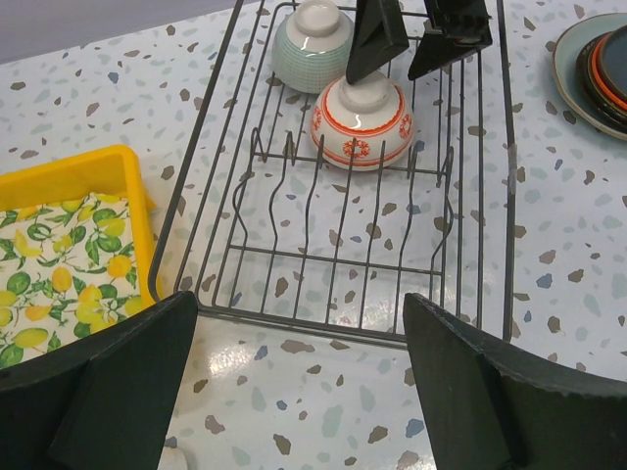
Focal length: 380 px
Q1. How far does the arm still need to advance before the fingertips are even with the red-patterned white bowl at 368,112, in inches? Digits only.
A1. 10.0

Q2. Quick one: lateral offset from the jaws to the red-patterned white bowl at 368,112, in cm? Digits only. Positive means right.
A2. 5.7

